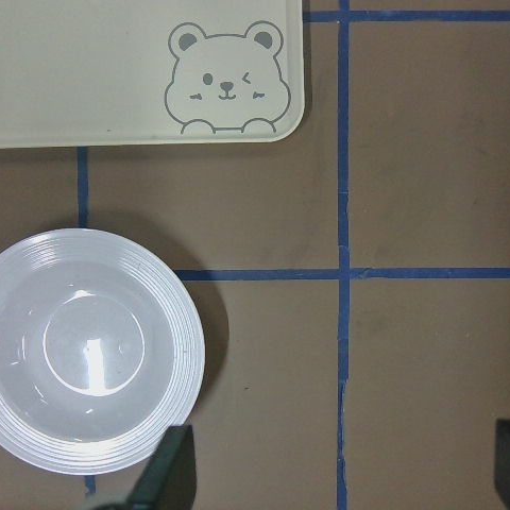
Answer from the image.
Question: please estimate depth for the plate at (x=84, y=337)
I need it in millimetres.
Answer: 470mm

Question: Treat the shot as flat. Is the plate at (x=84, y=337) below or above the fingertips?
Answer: above

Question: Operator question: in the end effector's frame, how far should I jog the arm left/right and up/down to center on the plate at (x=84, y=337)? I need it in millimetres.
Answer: 222mm to the left, then 55mm down

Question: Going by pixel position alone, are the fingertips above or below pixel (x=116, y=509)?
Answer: above

